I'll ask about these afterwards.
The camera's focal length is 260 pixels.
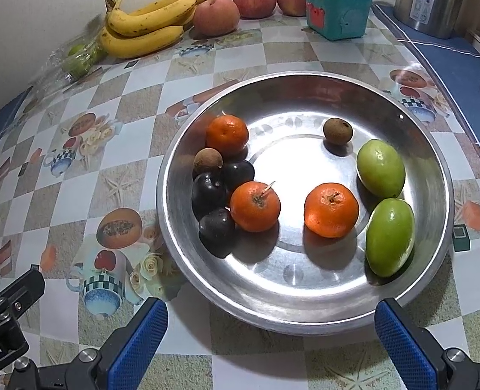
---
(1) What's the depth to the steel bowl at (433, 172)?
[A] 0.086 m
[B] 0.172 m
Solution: B
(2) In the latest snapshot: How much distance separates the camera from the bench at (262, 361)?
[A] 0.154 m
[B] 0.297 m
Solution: A
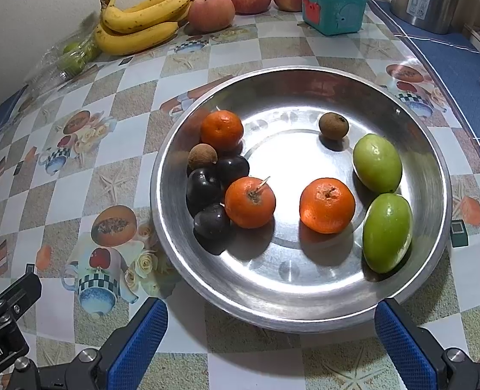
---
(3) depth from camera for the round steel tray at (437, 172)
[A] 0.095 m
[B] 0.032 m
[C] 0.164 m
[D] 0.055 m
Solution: C
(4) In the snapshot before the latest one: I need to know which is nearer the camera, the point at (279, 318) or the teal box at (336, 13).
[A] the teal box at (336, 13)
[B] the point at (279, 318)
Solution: B
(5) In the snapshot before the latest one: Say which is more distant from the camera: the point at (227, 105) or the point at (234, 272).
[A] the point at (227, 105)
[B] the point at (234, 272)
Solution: A
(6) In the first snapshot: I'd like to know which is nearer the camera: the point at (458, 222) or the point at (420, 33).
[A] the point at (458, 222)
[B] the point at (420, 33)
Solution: A
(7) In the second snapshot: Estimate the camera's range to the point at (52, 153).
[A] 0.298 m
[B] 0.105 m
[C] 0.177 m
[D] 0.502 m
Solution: A
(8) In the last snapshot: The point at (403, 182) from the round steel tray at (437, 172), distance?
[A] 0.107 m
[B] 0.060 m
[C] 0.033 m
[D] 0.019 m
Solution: C
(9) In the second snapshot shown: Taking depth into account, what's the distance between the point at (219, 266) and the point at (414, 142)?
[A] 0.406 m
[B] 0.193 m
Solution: B
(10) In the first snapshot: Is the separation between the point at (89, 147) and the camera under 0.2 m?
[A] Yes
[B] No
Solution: B
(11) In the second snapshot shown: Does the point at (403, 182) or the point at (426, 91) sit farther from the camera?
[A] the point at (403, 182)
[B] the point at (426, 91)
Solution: B
